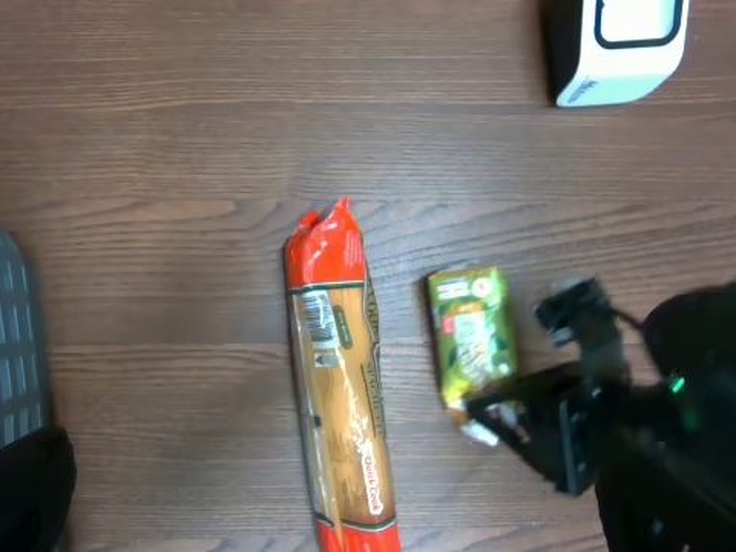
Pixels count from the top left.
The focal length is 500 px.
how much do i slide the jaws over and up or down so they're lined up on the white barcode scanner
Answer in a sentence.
23.0 cm right and 7.0 cm up should do it.
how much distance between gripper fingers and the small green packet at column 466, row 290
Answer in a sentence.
The small green packet is 31.5 cm away.
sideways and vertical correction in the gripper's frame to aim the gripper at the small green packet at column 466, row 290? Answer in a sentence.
The sideways and vertical offset from the gripper's axis to the small green packet at column 466, row 290 is 10.8 cm right and 10.9 cm down.
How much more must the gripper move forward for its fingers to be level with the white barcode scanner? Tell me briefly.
36.9 cm along the approach axis.
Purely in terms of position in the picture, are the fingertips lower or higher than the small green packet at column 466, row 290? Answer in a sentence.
In the picture, the fingertips appear lower than the small green packet at column 466, row 290.
